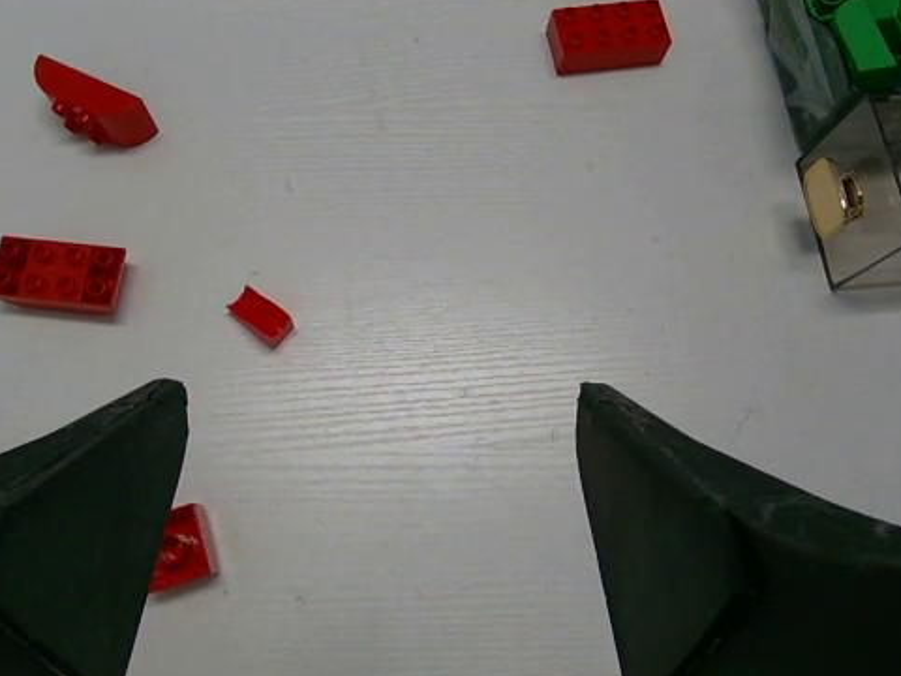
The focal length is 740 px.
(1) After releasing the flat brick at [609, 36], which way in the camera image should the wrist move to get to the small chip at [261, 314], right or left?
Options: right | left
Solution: left
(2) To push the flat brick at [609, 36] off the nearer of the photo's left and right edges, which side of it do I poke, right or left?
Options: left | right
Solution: left
